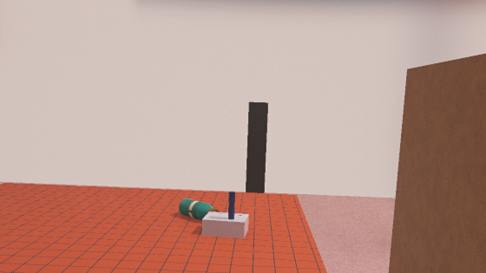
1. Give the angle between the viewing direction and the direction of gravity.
about 85°
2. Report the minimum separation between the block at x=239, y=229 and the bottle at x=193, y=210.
about 0.6 inches
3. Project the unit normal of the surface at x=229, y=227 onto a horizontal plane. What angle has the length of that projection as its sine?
about 90°
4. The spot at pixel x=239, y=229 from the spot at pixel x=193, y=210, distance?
about 6.6 inches
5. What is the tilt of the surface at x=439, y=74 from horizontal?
about 90°
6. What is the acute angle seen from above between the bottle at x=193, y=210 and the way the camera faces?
about 47°
